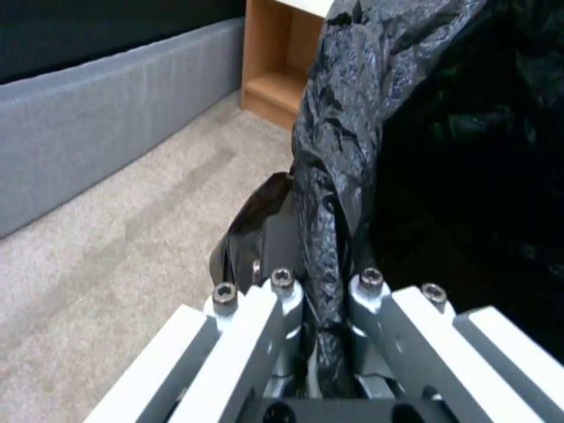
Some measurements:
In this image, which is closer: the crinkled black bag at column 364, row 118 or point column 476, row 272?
crinkled black bag at column 364, row 118

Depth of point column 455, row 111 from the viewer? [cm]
17

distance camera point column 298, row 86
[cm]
101

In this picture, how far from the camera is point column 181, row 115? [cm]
81

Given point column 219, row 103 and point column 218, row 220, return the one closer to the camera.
point column 218, row 220

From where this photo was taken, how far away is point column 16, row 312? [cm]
43

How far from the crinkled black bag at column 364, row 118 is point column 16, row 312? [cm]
56

